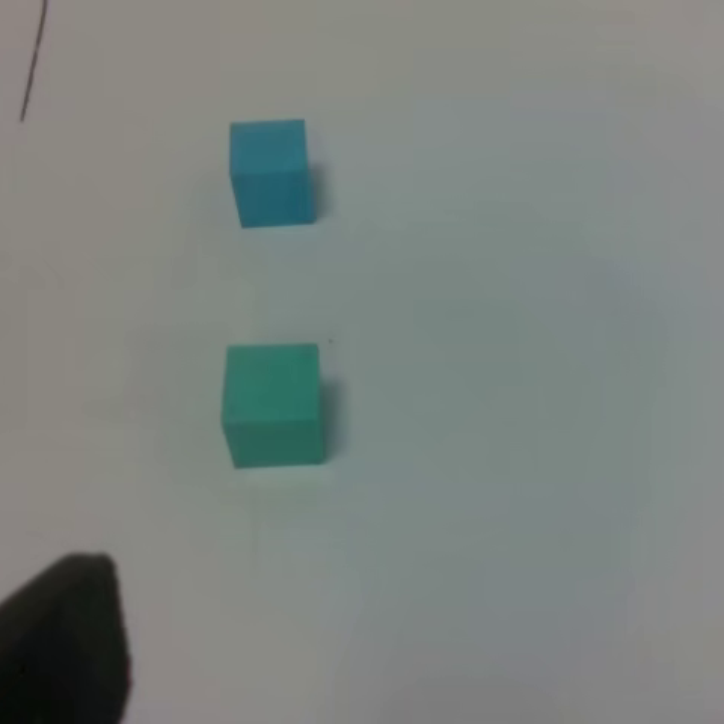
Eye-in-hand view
**After mirroring the image left-to-right, which would appear higher, the teal-green cube at (270,391) or the blue block at (267,150)?**
the blue block

**If grasping right here misses the blue block at (267,150), should the retry be further to the right or left in the camera view?**
left

